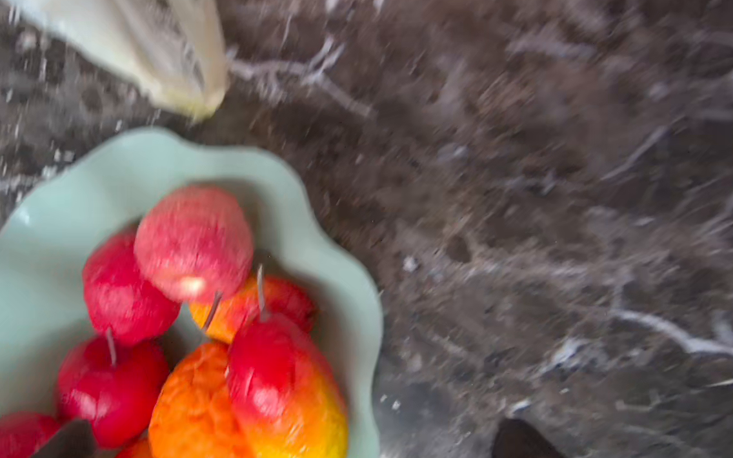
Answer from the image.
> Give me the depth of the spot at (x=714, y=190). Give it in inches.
Somewhere near 11 inches.
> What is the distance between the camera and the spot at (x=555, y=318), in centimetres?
About 28 centimetres from the camera.
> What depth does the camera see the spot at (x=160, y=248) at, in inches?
Its depth is about 8 inches.
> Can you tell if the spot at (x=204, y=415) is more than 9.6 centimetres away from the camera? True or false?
true
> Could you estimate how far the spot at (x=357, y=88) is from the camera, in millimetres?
Around 275 millimetres.
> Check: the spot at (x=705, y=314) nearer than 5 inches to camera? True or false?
false
